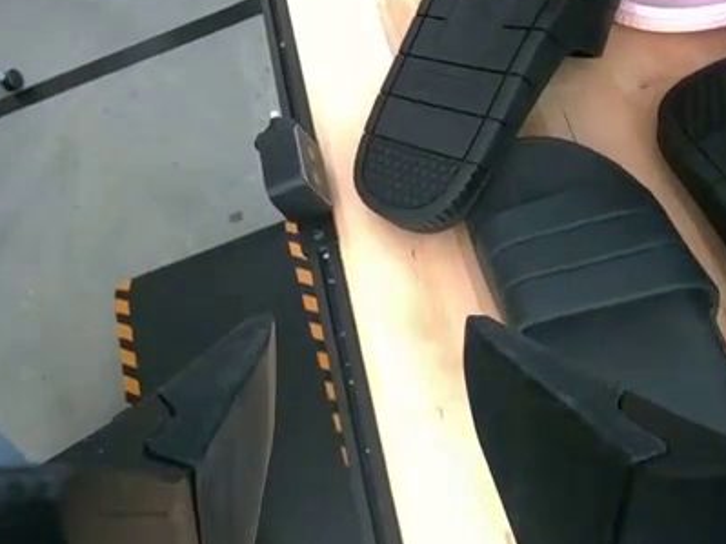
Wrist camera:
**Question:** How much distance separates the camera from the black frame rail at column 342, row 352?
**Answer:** approx. 13.6 in

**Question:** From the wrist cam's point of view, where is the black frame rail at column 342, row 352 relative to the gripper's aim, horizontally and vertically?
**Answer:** left by 0.1 in, down by 5.0 in

